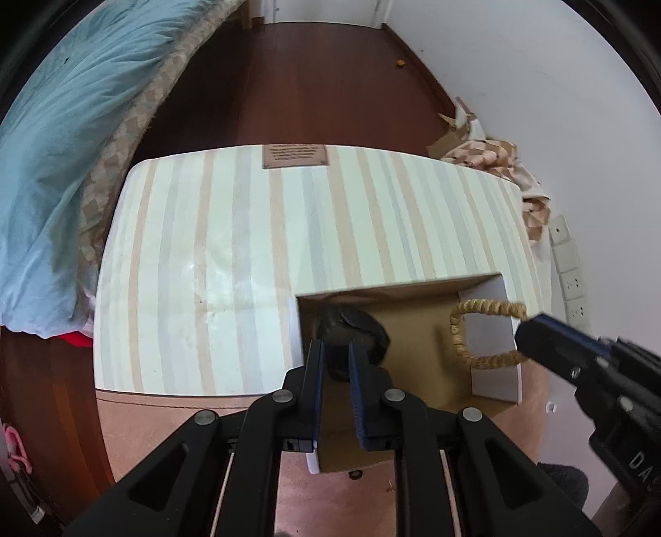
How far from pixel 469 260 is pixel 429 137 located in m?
0.937

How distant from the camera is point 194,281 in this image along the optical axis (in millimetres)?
214

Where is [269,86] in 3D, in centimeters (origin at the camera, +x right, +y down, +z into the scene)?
(-28.7, -88.2, 88.2)

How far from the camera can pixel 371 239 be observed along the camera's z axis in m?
0.248

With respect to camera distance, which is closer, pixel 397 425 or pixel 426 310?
pixel 397 425

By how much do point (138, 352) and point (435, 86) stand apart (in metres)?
1.587

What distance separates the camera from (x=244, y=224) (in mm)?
235

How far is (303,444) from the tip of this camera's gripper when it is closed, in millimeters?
68

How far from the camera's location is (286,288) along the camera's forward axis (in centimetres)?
22.5

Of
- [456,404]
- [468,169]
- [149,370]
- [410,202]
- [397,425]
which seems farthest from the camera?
[468,169]

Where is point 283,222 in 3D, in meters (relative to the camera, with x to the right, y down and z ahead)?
(-0.048, -0.056, 0.240)

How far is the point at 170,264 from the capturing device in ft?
0.701

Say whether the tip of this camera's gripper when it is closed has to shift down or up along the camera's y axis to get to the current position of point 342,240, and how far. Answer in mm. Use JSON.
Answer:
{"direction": "up", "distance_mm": 74}

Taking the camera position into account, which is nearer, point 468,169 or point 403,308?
point 403,308

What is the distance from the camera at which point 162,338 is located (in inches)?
7.71

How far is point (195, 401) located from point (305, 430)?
17.8 cm

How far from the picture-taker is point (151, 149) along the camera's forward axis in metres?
0.720

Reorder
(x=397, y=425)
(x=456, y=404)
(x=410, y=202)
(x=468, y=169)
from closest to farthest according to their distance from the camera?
(x=397, y=425)
(x=456, y=404)
(x=410, y=202)
(x=468, y=169)

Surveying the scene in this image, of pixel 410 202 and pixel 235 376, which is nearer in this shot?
pixel 235 376

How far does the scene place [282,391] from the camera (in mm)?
80

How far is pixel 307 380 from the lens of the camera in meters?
0.089

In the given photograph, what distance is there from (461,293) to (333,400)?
16.4 cm

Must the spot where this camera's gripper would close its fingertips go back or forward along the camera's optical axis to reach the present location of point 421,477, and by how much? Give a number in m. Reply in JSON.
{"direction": "back", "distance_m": 0.086}

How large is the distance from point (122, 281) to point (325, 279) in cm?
21.8

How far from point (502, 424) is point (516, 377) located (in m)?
0.117

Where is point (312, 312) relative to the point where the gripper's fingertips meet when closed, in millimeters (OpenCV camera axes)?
(-16, -7, 84)

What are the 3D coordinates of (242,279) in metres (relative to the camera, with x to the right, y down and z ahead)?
(-0.081, 0.000, 0.221)
